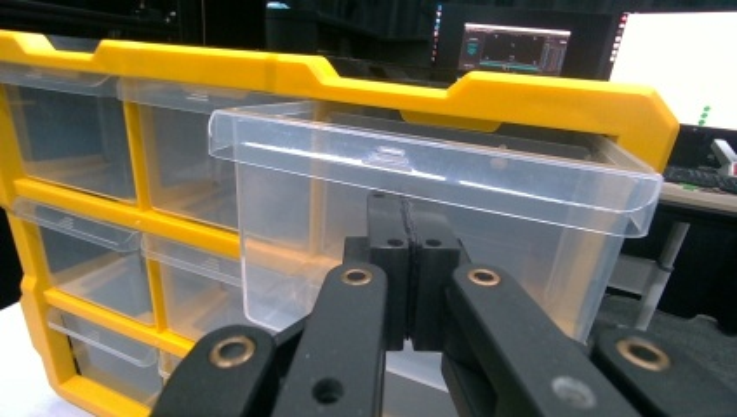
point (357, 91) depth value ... 156 millimeters
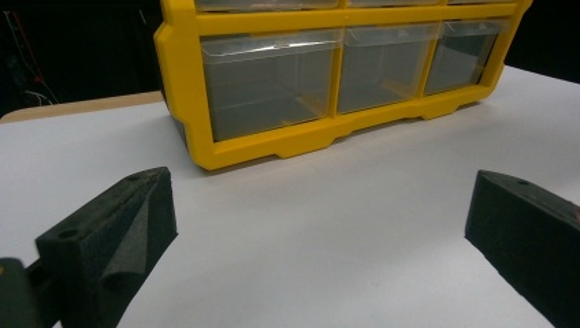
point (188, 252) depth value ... 182 millimeters
